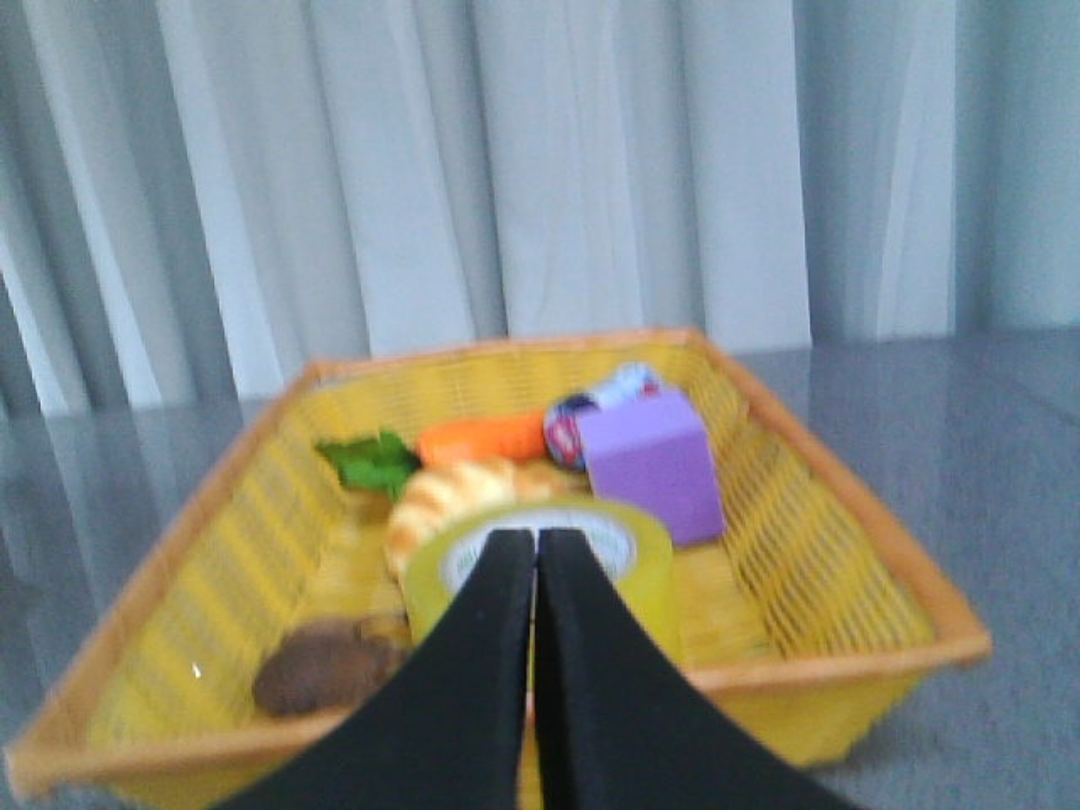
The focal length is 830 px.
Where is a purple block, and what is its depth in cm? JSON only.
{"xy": [647, 446], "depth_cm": 40.5}
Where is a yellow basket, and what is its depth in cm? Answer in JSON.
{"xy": [815, 616], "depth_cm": 32.4}
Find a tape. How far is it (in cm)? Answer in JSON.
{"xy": [628, 539], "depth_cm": 34.4}
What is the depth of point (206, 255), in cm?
73.8
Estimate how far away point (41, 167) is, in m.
0.718
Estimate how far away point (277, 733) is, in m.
0.226
